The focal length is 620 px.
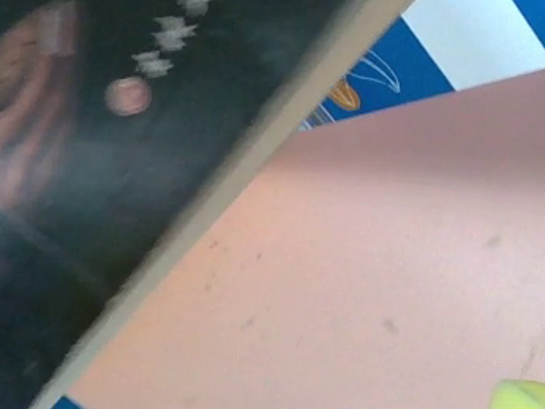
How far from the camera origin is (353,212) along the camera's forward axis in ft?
0.878

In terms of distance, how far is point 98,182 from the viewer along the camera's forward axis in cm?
8.5

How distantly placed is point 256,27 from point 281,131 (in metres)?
0.015

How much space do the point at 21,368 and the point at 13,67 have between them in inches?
2.00

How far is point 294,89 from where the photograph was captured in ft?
0.241

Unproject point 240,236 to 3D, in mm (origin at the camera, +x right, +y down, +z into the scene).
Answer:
(-17, 16, 326)

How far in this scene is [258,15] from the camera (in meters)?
0.071

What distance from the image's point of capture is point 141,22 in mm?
76

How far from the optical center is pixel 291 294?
0.252 metres

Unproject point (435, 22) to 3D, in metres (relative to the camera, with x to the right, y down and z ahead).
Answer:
(0.153, -0.174, 0.616)

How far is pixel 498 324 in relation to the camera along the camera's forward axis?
175 mm

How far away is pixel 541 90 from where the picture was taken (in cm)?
24.4

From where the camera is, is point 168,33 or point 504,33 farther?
point 504,33

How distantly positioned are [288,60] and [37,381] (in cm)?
6.9

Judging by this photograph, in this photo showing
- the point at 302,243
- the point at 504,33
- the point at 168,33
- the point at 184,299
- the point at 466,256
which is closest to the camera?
the point at 168,33

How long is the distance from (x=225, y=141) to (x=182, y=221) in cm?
1.4

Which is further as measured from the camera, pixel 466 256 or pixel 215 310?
pixel 215 310

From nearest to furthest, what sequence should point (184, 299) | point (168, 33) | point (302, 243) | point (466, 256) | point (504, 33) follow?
point (168, 33) → point (466, 256) → point (302, 243) → point (184, 299) → point (504, 33)

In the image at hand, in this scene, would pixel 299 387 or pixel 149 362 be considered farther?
pixel 149 362

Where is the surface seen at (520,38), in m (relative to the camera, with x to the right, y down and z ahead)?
(0.210, -0.143, 0.563)

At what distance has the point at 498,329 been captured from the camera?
17.5cm

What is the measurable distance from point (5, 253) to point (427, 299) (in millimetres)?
139
